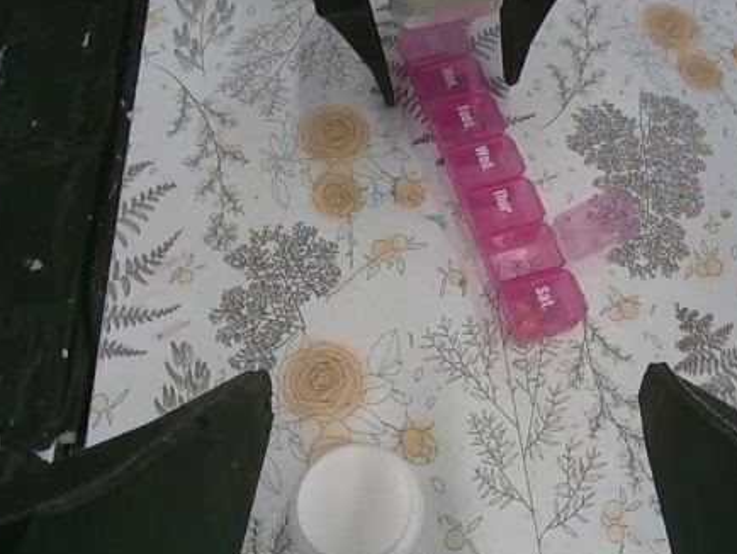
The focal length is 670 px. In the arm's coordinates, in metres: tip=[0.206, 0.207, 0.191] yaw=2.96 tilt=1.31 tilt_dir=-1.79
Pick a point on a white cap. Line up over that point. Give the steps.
White cap: at (357, 502)
Going straight down, the gripper lands at: (425, 474)
Gap right in the picture ~ -0.023 m
Gap up in the picture ~ -0.012 m
Picture right, in the arm's axes = (cos(yaw), sin(yaw)) = (cos(2.96), sin(2.96)) = (-0.984, 0.181)
Picture up, in the arm's axes = (-sin(yaw), cos(yaw)) = (-0.181, -0.984)
Move = gap right * picture right + gap up * picture up = -0.023 * (-0.984, 0.181) + (-0.012) * (-0.181, -0.984) = (0.025, 0.008) m
New position = tip + move = (0.206, 0.207) + (0.025, 0.008) = (0.231, 0.215) m
Distance to move = sqrt(0.025**2 + 0.008**2) = 0.026 m
Lined up already (within 0.02 m)? 0.026 >= 0.02, so no
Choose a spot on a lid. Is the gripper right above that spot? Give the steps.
Lid: at (591, 226)
Going straight down, the gripper lands at: (425, 474)
Gap right in the picture ~ 0.094 m
Gap up in the picture ~ 0.152 m
Picture right, in the arm's axes = (cos(yaw), sin(yaw)) = (cos(2.96), sin(2.96)) = (-0.984, 0.181)
Picture up, in the arm's axes = (-sin(yaw), cos(yaw)) = (-0.181, -0.984)
Move = gap right * picture right + gap up * picture up = 0.094 * (-0.984, 0.181) + 0.152 * (-0.181, -0.984) = (-0.120, -0.133) m
New position = tip + move = (0.206, 0.207) + (-0.120, -0.133) = (0.086, 0.074) m
Distance to move = sqrt((-0.120)**2 + (-0.133)**2) = 0.179 m
Lined up (within 0.02 m)? 0.179 >= 0.02, so no
